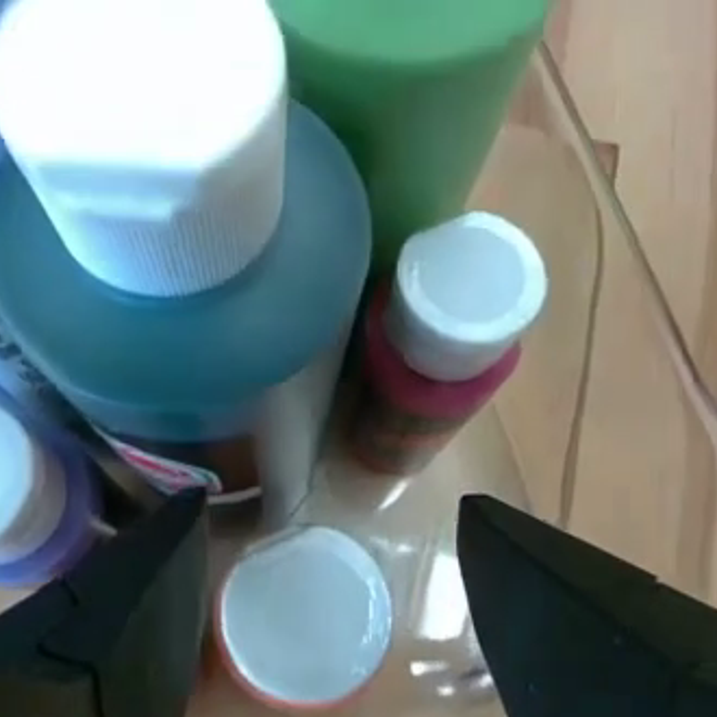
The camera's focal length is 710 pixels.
The remaining forward travel before the fingers are even with the small red bottle at x=442, y=357 is 3.0 cm.
To be in line with the teal bottle at x=168, y=283, the fingertips should slide 2.1 cm left.
To grasp the small red bottle at x=442, y=357, the jaws have to slide right.
In the gripper frame, the vertical correction needed to align with the teal bottle at x=168, y=283 is 4.1 cm up.
